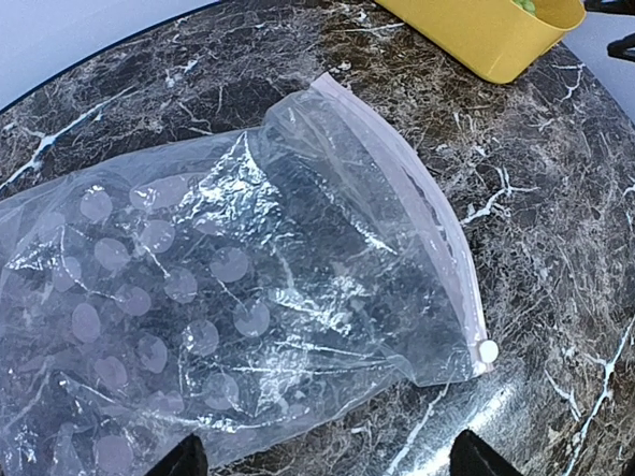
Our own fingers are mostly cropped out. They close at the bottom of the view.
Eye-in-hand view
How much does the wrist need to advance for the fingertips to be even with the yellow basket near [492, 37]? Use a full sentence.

Only counting the approach direction, the yellow basket near [492, 37] is forward of the fingertip plane by 31.9 cm.

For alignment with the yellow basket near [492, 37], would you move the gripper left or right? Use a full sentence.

The yellow basket near [492, 37] lies to the gripper's right.

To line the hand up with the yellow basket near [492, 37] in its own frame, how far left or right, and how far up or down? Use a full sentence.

The alignment correction needed for the yellow basket near [492, 37] in the gripper's own frame is 17.6 cm right and 17.5 cm up.

